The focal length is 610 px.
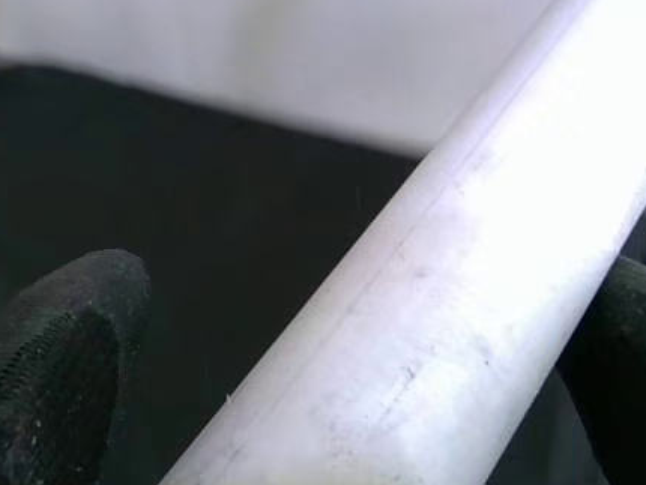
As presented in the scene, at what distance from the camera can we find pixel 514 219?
81 millimetres

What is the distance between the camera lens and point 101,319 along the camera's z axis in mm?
79

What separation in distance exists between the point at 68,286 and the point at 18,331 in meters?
0.010

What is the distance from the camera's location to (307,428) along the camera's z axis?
0.071 m

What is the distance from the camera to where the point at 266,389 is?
79 millimetres

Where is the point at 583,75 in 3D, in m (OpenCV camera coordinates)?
(0.039, -0.025, 0.092)

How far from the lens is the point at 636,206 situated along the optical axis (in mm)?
90

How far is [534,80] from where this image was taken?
0.309 feet

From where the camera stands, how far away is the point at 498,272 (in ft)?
0.259

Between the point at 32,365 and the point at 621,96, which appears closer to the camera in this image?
the point at 32,365

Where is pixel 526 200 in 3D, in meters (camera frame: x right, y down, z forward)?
(0.027, -0.006, 0.083)

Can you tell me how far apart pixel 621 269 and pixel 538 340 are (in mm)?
17

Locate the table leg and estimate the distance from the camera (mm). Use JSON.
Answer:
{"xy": [445, 254], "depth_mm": 80}

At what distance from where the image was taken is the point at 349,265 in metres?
0.089

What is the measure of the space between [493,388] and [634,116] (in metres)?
0.046
